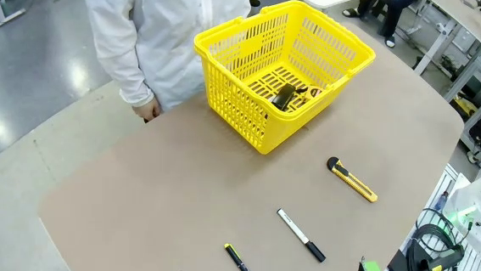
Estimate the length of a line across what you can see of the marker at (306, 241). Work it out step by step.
True size ≈ 13.7 cm
Endpoints: (278, 209), (323, 260)
Apparent size = √((323 - 278)² + (260 - 209)²) = 68 px
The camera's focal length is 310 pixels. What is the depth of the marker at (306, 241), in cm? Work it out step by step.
Depth = focal length × true size / apparent size = 310 × 13.7 / 68 = 62.5 cm
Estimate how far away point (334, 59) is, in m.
0.71
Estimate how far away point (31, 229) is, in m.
1.30
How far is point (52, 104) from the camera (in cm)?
168.0
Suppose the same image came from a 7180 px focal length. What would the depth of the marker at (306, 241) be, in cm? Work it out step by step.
Depth = focal length × true size / apparent size = 7180 × 13.7 / 68 = 1446.6 cm
